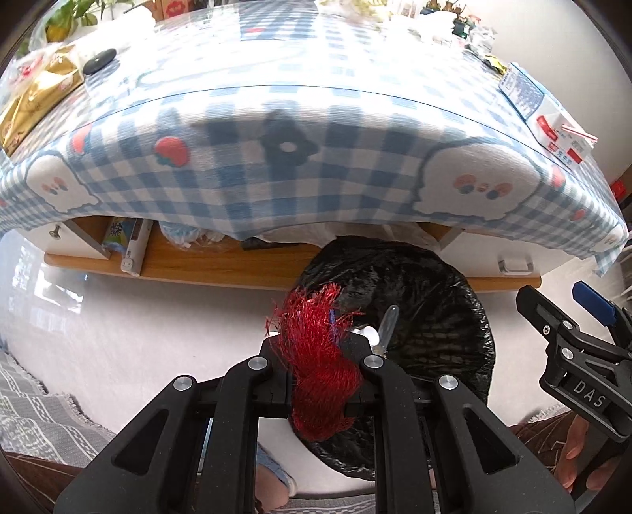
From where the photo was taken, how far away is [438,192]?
141mm

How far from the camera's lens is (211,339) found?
1.544ft

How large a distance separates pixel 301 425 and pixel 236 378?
3.2 centimetres

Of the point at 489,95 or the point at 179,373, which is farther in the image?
the point at 179,373

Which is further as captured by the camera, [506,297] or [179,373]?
[506,297]

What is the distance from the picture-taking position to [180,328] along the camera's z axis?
0.473 meters

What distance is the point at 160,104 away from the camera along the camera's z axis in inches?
3.53

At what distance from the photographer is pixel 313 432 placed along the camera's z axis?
76 mm

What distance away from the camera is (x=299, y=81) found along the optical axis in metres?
0.099

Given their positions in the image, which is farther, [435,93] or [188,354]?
[188,354]

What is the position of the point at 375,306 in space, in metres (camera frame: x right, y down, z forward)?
(0.106, 0.080, 0.400)

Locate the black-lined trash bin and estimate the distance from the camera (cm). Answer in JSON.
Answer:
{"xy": [434, 316], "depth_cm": 33.2}

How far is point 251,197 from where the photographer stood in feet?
0.474

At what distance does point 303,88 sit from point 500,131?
127 millimetres

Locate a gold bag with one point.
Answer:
(35, 94)

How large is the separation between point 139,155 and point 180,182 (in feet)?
0.109

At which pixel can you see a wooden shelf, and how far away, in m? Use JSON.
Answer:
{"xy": [217, 265], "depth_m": 0.372}

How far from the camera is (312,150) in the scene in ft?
0.381

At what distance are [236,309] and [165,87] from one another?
1.505ft

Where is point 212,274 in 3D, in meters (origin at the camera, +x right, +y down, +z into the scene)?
(-0.163, 0.023, 0.368)
